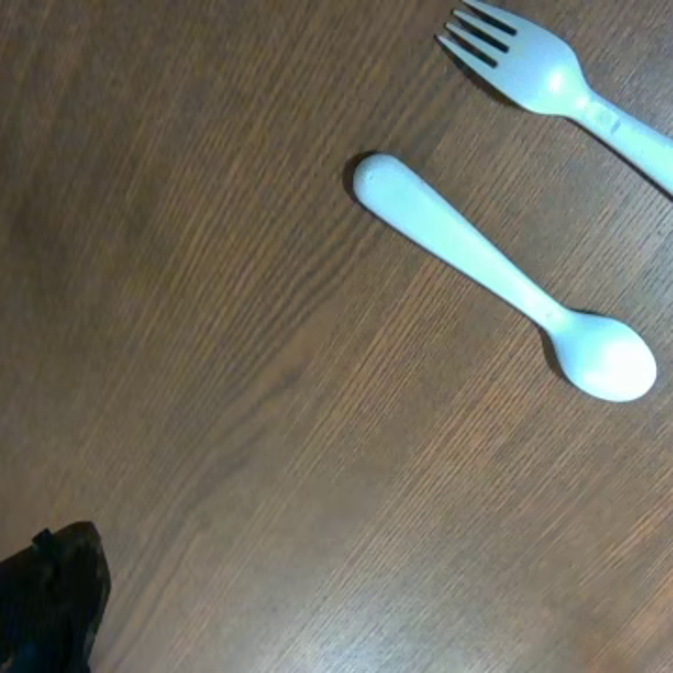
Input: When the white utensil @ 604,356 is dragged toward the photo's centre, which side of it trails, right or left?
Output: right
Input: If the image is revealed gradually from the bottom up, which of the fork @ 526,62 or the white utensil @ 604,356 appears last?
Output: the fork
